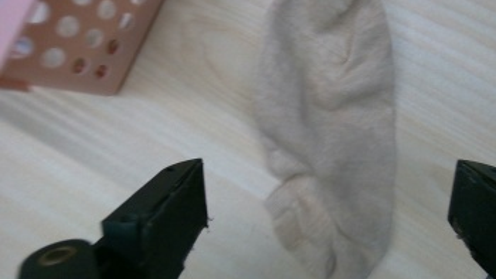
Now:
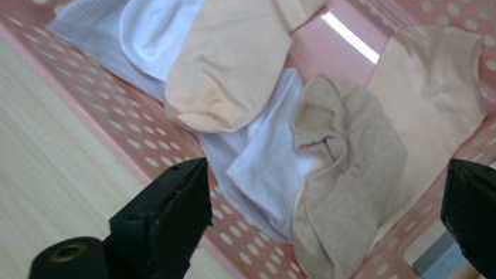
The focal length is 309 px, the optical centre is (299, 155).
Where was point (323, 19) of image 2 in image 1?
out of view
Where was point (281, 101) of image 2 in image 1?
out of view
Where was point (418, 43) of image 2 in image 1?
out of view
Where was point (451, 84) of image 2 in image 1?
out of view
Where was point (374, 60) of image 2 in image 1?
out of view
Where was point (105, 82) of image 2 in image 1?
out of view
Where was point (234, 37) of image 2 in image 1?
out of view
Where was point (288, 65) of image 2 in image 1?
out of view
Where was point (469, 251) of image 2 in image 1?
on the gripper
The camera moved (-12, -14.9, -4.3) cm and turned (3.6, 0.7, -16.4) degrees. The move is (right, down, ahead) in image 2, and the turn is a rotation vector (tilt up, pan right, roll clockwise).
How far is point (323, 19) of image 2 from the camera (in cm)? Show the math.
In image 1: out of view, so can't triangulate
Depth by eye ≈ 23.5 cm
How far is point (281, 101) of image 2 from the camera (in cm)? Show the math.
In image 1: out of view, so can't triangulate
Depth by eye ≈ 21.1 cm
